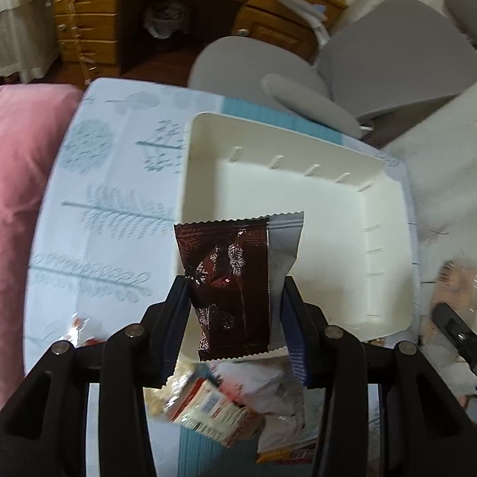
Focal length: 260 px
<question>In image coordinates, must the dark brown snack packet move up or down to reach the white tray @ (244,167)?</question>
<answer>up</answer>
<question>Would a 1.8 centimetres gap between the fingers be wide enough for the dark brown snack packet? (yes/no)</question>
<answer>No.</answer>
<question>Suppose the dark brown snack packet doesn't move. Would the white tray @ (244,167) have to travel farther from the camera or closer to the camera to reach it?</question>
<answer>closer</answer>
